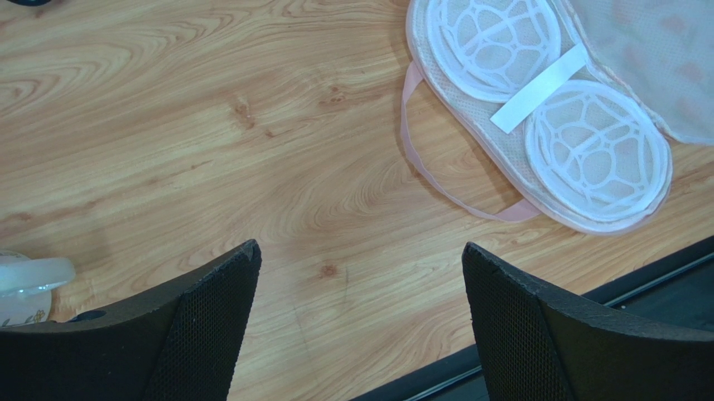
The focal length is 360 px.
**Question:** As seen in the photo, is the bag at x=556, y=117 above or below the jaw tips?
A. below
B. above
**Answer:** B

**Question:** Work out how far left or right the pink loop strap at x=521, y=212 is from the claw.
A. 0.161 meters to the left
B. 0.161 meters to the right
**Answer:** B

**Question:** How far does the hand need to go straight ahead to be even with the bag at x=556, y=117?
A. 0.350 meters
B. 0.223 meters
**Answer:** B

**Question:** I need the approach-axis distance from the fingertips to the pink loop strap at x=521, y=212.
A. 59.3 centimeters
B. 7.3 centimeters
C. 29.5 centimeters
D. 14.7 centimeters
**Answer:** D

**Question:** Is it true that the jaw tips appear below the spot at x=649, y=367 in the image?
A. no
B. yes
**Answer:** A

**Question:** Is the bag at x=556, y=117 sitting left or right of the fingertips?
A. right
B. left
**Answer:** A

